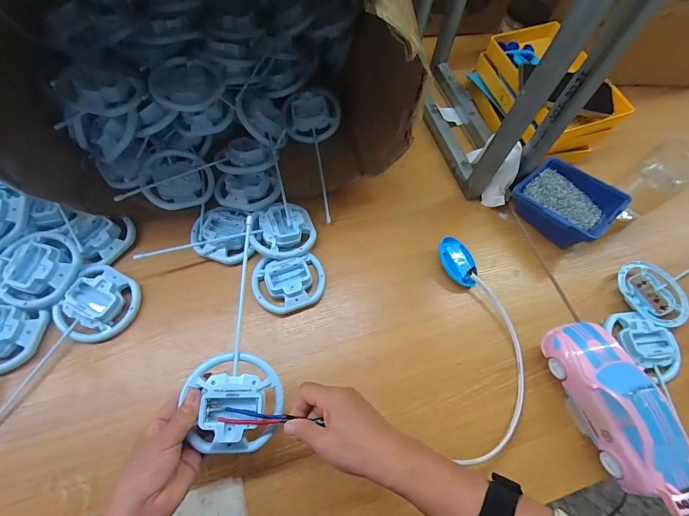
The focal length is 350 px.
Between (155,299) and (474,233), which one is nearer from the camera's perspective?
(155,299)

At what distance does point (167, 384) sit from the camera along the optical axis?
0.452 m

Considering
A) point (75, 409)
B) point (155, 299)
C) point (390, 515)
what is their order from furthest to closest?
point (155, 299) > point (75, 409) > point (390, 515)

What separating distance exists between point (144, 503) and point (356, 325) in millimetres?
301

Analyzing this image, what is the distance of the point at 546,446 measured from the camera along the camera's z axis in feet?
1.435

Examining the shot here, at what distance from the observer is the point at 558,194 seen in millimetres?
564

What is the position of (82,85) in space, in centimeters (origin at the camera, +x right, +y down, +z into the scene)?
(-36.5, -24.1, 49.1)

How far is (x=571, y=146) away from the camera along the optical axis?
61.6 cm

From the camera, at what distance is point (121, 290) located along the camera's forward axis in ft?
1.619

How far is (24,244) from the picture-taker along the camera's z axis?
1.615 ft

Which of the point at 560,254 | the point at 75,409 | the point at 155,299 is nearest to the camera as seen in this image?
the point at 75,409

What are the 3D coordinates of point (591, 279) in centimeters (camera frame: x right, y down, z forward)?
(38.5, 3.4, 54.8)

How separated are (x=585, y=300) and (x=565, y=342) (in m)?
0.130

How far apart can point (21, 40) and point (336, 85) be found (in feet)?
1.595

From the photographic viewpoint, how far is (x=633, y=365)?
0.410 metres

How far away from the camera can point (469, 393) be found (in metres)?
0.463

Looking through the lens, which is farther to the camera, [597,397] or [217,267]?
[217,267]

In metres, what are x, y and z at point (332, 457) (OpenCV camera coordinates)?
(-0.010, 0.175, 0.310)

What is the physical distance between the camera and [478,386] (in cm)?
46.9

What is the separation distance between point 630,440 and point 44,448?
26.21 inches

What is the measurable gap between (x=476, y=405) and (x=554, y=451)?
10.2 cm

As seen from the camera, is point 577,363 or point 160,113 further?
point 160,113

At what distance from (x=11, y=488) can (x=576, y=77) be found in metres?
0.825
